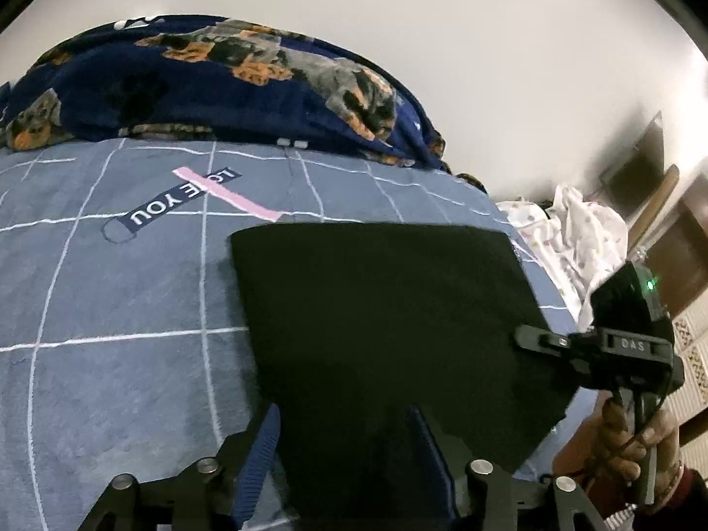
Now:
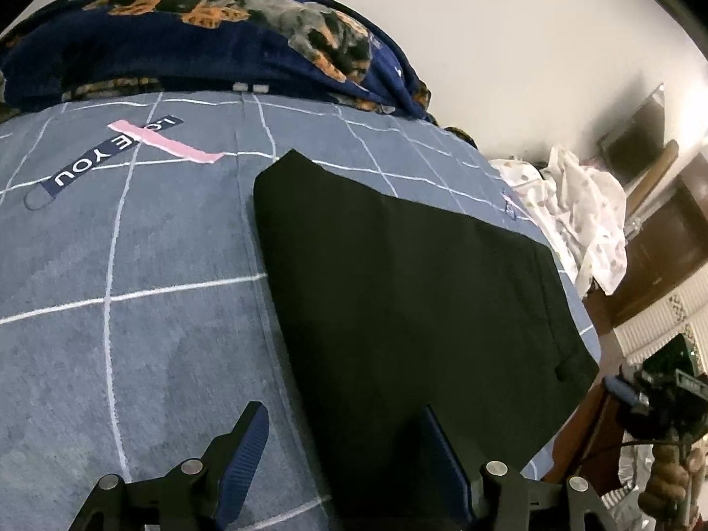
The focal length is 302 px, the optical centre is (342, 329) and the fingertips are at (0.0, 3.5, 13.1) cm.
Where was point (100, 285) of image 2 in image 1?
[195, 318]
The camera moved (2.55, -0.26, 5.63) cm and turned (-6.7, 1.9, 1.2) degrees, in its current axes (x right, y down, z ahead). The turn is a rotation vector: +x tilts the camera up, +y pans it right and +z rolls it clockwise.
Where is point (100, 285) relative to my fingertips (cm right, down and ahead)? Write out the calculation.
In image 1: (195, 318)
Lens distortion: too large to triangulate
Depth ≈ 12.0 cm
Right of the camera ≈ -12.8 cm
Down from the camera ≈ -2.3 cm
From the fingertips = (right, down, depth) - fingertips = (-12.8, -2.3, 12.0) - (0.0, 3.5, 13.1) = (-12.8, -5.8, -1.1) cm
Between the fingers? no
